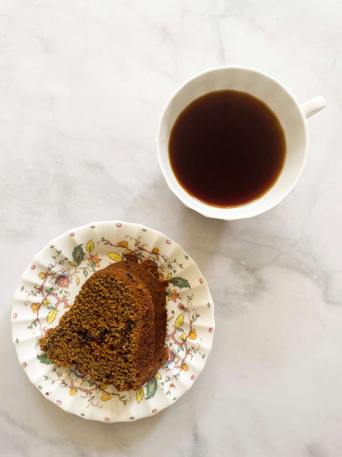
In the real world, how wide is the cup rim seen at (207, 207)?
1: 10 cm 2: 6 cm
1
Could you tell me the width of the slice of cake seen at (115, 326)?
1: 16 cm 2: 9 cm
2
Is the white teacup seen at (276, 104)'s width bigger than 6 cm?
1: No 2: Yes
2
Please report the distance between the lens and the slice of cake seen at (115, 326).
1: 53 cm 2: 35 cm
2
